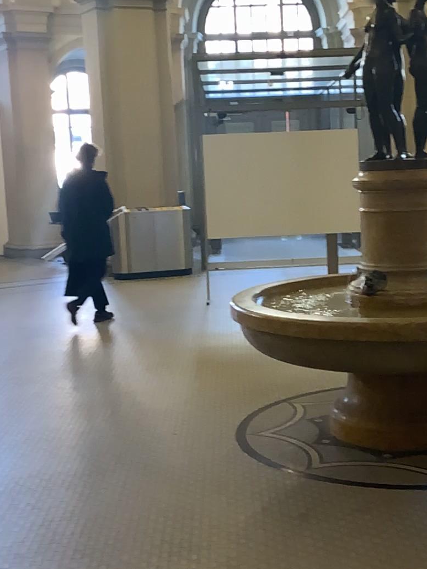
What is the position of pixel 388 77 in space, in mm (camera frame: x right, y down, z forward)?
(976, -1154, 4797)

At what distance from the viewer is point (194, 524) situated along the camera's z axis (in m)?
3.83

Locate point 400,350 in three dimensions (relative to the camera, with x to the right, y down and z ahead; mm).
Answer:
(863, 303, 4003)

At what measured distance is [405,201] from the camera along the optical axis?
4.67m

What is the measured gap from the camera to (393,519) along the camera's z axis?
3745mm

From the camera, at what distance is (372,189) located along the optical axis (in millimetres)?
4787

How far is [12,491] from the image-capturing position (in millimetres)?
4317

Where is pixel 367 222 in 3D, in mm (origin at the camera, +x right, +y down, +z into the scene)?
(869, -350, 4881)

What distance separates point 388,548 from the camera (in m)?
3.48

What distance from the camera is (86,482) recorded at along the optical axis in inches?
172

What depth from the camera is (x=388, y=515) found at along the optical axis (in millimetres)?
3791

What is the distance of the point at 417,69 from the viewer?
4.64 m
